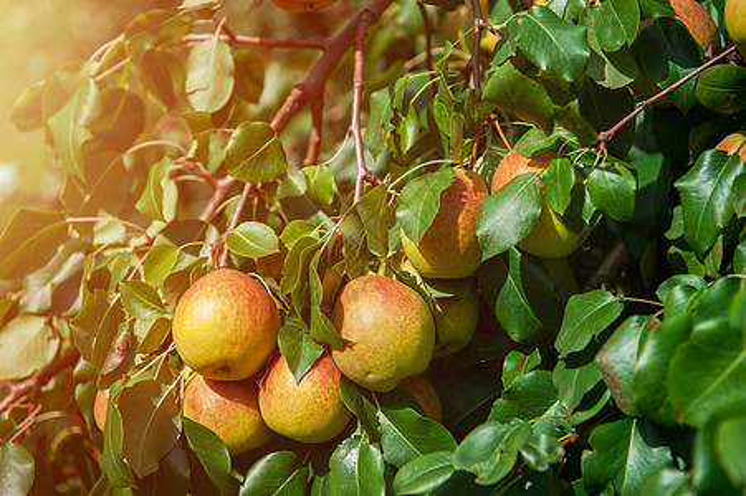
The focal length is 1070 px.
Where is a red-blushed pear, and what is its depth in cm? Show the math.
Location: (382, 333)
Endpoints: (371, 275), (392, 387)
Size in pixels = sqrt((392 - 371)**2 + (387 - 275)**2) = 114 px
Actual size ~ 7.3 cm
Distance from the camera = focal length * actual size / size in pixels = 1070 * 7.3 / 114 = 68.5 cm
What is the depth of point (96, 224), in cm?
92.5
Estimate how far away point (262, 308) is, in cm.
71.5
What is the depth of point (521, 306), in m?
0.710
